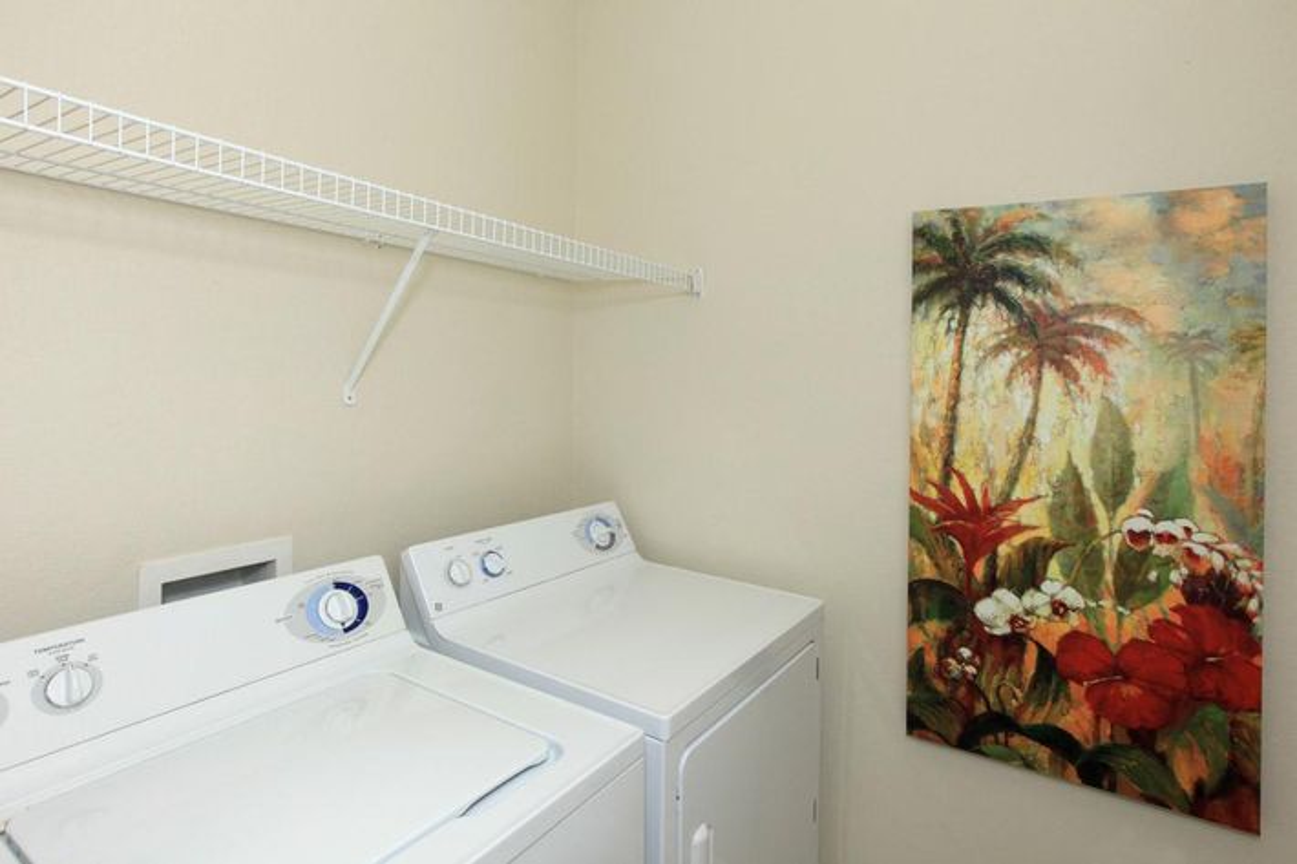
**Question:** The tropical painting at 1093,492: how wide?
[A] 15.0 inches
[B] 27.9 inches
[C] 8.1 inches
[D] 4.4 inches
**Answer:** B

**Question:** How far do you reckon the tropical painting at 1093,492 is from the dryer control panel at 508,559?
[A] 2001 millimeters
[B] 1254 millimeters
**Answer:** B

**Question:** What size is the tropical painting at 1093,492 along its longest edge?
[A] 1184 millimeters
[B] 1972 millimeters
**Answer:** A

